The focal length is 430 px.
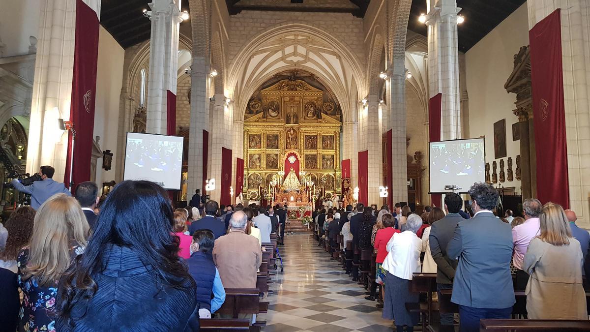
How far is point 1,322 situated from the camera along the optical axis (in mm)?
2408

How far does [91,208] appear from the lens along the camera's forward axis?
3477 millimetres

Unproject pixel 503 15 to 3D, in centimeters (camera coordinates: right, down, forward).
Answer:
(781, -563, 1602)

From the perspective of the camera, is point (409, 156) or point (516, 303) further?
point (409, 156)

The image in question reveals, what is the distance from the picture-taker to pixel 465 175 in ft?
27.5

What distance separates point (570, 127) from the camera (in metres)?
6.21

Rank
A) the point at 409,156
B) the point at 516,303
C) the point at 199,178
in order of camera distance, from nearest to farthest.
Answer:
the point at 516,303 → the point at 199,178 → the point at 409,156

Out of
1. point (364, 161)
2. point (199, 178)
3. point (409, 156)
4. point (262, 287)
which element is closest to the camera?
point (262, 287)

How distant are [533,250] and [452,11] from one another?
786 cm

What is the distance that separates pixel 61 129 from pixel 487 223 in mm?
5262

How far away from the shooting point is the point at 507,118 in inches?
631

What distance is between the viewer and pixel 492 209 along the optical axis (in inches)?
131

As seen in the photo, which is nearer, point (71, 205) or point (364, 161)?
point (71, 205)

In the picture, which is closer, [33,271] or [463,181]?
[33,271]

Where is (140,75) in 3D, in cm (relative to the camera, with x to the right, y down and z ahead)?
(-777, -454, 2150)

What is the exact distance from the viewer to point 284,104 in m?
32.2

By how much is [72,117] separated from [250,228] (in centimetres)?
289

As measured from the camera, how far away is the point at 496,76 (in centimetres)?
1686

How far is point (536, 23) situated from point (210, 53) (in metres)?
12.4

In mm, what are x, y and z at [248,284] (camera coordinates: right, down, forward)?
(-500, 1261, 4555)

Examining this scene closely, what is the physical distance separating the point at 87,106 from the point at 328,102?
27.2 metres

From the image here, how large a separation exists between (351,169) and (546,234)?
80.0 ft

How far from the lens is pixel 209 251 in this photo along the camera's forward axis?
10.7 ft
